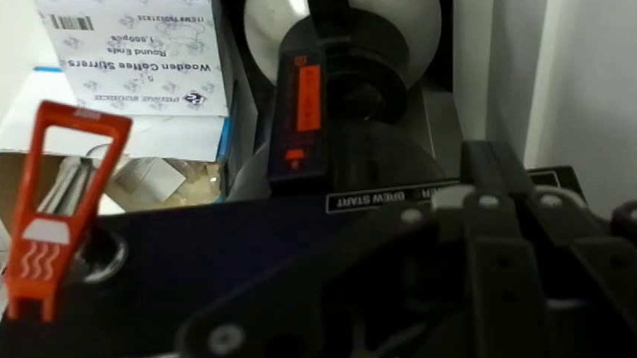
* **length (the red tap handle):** 6 cm
